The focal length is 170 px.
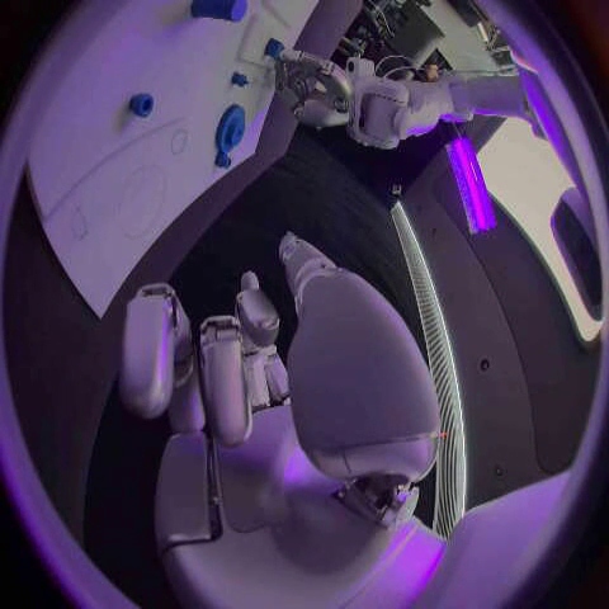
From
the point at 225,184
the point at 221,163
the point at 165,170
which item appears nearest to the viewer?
the point at 165,170

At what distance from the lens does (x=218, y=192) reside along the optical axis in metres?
0.298

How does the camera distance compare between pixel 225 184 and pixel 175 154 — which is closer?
pixel 175 154

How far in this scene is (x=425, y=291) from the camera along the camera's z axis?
57.98 inches

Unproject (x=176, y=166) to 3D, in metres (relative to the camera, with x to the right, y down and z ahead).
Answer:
(-0.138, -0.125, 0.142)

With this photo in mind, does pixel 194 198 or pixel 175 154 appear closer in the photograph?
pixel 175 154

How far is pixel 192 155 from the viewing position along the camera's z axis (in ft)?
0.511

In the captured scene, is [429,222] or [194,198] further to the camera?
[429,222]

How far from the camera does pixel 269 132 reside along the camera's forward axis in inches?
14.25

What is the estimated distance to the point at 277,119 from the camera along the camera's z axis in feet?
1.163

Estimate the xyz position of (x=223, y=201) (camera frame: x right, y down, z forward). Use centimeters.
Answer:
(-17.3, -19.1, 34.6)

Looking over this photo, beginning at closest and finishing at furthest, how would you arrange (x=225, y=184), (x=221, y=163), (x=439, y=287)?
(x=221, y=163)
(x=225, y=184)
(x=439, y=287)

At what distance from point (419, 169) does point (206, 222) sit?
3088mm

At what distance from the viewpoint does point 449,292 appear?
1.280 metres

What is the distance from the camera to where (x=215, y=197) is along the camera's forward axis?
0.292 metres

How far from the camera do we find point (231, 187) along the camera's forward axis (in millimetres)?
346

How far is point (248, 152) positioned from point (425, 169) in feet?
9.663

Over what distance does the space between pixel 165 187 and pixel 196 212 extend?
4.60 inches

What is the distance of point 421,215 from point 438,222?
0.361 metres

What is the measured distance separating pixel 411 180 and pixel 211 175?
121.49 inches

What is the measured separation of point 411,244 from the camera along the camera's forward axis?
1822 millimetres

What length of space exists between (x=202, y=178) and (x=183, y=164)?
0.058 metres

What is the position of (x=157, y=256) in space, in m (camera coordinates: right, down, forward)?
(-0.201, -0.055, 0.193)
